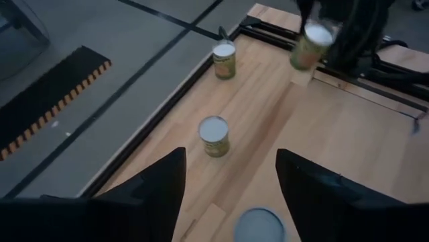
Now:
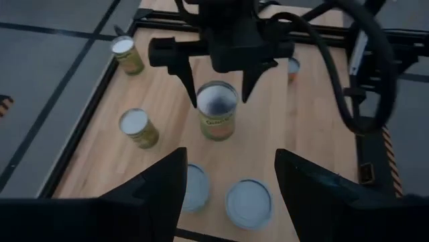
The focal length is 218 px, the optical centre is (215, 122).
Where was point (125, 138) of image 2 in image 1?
[196, 138]
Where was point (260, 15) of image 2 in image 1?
[379, 54]
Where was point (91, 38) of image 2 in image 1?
[187, 28]
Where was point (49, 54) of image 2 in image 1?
[150, 33]
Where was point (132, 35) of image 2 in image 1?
[233, 40]
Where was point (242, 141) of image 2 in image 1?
hidden
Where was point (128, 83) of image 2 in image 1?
[215, 84]
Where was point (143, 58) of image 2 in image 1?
[236, 66]
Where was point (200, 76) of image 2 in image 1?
[290, 102]
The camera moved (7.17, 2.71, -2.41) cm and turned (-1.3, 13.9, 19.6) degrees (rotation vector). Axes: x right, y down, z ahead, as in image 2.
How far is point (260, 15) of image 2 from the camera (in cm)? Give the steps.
Same point in image 1: (379, 54)
Lens distortion: small
Corrected for the turn = (379, 54) rotated by (1.3, -13.9, -19.6) degrees = (282, 20)
Disparity in x = 282 - 260 = 22 px
Pixels from centre = 282 - 215 = 67 px
Depth = (focal length * move right - pixels from centre * move ahead) / disparity = (218 * 7.17 - 67 * (-2.41)) / 22 = (1563.06 - (-161.47)) / 22 = 1724.53 / 22 = 78.4 cm
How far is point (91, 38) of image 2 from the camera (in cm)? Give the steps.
Same point in image 1: (187, 28)
Lens distortion: small
Corrected for the turn = (187, 28) rotated by (1.3, -13.9, -19.6) degrees = (96, 40)
Disparity in x = 96 - 91 = 5 px, too small to triangulate
Estimated depth ~ 198.6 cm
